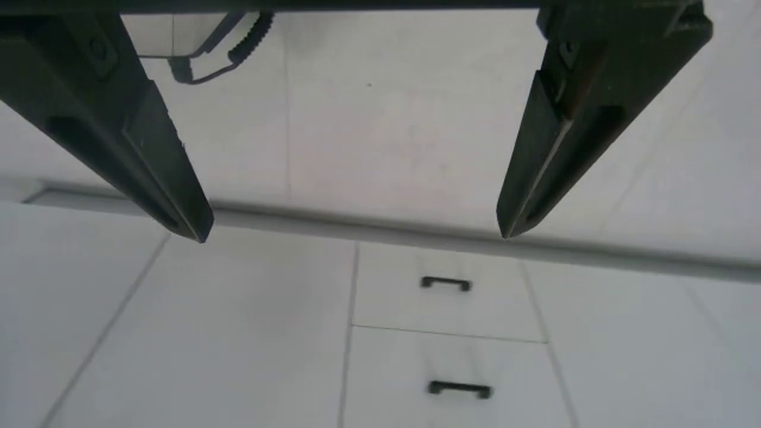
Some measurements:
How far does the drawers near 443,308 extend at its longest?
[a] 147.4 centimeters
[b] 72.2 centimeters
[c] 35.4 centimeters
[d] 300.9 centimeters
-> [c]
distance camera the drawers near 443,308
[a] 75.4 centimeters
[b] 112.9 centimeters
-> [a]
